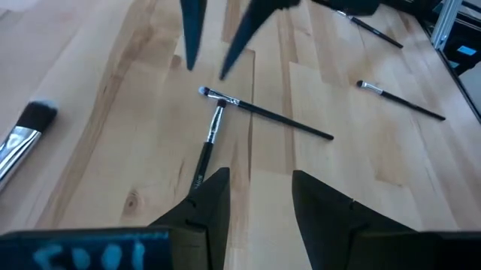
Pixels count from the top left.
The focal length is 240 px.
How far forward until the jaws are level with the silver ferrule near (24,136)?
Approximately 4.9 cm.
Does the TCP fall short of the makeup brush near (39,113) after 8.4 cm along its heading? Reply YES or NO.
NO
Which way, up or down in the wrist camera picture, should the jaws move so they point straight at the makeup brush near (39,113)?
Up, as the camera sees it.
How far to the side of the end effector does the makeup brush near (39,113) lie?
Around 14.8 cm left.
